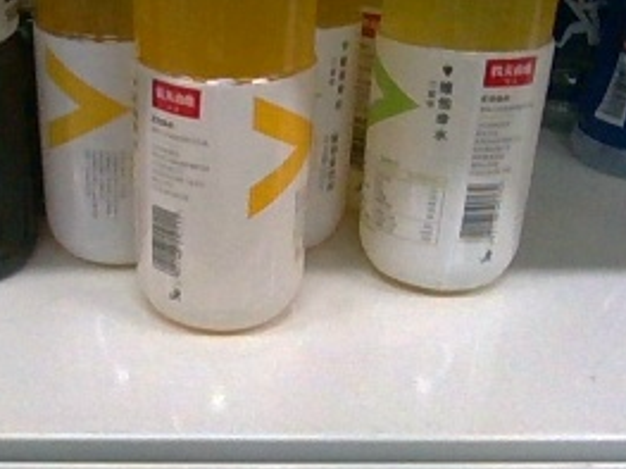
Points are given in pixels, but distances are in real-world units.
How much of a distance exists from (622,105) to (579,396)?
8.29 inches

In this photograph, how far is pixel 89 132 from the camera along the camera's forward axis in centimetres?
36.6

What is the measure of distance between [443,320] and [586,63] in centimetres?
23.2

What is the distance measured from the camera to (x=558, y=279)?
418 mm

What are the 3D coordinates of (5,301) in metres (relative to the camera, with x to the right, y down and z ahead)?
(-0.124, 0.027, 0.373)

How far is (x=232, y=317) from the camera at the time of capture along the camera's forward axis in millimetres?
356

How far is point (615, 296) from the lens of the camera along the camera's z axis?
0.409 meters

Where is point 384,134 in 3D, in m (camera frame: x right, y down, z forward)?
(0.027, -0.038, 0.377)

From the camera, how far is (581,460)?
0.329m

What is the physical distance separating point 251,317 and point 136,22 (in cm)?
11.6

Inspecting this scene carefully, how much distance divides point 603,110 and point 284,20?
256mm

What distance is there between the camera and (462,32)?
0.347m

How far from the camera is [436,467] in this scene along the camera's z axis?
0.316m

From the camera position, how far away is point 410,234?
385 mm

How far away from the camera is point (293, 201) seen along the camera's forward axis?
346 millimetres

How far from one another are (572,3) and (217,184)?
0.958 feet

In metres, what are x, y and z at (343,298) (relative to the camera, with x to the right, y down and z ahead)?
(0.012, 0.026, 0.392)

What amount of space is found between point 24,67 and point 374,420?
0.623 ft
